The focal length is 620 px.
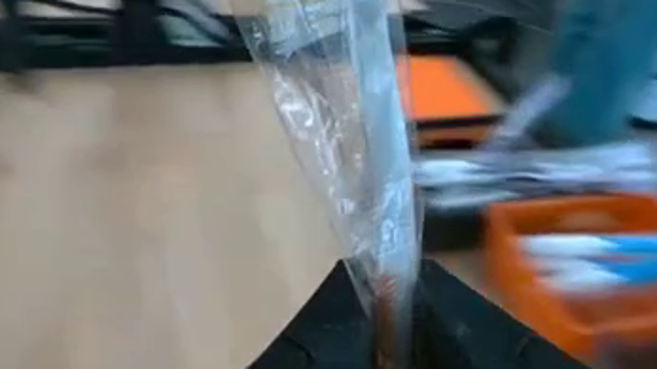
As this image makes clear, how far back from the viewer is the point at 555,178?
1.489 ft

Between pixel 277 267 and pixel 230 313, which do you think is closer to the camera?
pixel 230 313

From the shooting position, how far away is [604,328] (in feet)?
1.165

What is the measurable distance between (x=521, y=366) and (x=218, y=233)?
392 millimetres

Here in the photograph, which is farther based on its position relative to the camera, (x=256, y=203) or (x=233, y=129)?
(x=233, y=129)

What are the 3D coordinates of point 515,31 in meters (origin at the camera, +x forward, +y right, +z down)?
(0.736, 0.225, -0.185)

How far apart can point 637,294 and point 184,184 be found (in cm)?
33.4

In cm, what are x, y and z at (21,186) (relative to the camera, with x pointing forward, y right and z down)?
(45.1, -22.8, 0.1)

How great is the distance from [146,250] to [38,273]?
0.227 feet

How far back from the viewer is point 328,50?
8.6 centimetres

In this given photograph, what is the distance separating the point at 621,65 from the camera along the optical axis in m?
1.751

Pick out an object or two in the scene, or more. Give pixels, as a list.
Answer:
- clear-wrapped toothbrush [320,44]

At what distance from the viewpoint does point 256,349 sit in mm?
376

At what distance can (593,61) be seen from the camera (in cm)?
179.8

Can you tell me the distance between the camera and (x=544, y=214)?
0.437 meters

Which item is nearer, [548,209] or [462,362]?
[462,362]

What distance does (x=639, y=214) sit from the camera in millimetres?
458

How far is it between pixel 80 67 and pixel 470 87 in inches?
15.82
